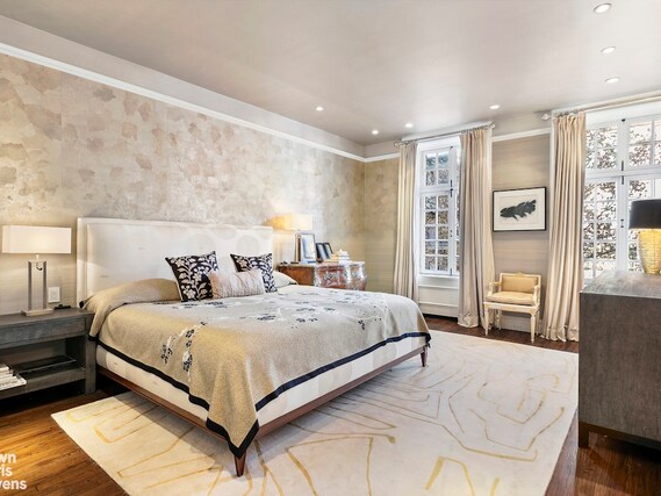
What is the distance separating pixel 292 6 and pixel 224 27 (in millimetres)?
653

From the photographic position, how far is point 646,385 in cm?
187

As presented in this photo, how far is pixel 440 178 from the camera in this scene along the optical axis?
19.5ft

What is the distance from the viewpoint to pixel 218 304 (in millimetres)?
3023

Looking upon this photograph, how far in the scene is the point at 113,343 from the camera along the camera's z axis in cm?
284

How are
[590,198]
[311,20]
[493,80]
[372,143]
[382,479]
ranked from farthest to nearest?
[372,143] → [590,198] → [493,80] → [311,20] → [382,479]

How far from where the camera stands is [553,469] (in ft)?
6.24

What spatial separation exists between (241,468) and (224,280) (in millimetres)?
1852

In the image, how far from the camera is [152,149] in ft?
12.6

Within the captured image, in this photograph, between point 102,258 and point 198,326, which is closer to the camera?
point 198,326

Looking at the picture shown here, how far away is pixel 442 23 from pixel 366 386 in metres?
2.98

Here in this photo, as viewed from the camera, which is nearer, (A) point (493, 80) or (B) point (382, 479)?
(B) point (382, 479)

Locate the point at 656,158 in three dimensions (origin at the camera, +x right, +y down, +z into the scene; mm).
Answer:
(3868, -1060, 4201)

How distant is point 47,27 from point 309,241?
11.5 feet

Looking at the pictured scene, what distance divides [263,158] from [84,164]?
2046 mm

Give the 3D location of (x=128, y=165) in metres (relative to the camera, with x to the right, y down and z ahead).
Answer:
(-1.96, -0.80, 3.68)

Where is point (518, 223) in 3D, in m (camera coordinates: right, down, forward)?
(2.61, -0.34, 4.99)

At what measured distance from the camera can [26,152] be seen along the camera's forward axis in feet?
10.2

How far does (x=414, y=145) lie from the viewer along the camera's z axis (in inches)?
234

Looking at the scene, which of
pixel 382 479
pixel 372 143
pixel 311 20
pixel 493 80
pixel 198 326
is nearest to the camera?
pixel 382 479

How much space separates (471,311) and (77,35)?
17.6ft

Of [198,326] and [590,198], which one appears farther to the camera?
[590,198]

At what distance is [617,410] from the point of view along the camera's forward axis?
6.41 feet
